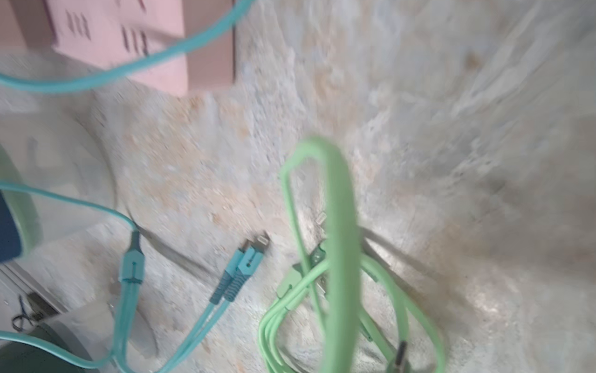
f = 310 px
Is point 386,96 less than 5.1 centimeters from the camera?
Nope.

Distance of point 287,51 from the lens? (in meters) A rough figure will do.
0.14 meters.

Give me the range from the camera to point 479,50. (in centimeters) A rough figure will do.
10 centimeters.

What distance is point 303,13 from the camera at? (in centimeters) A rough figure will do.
13 centimeters.

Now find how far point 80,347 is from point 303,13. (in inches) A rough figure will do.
12 inches.

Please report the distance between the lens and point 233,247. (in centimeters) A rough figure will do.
20 centimeters.

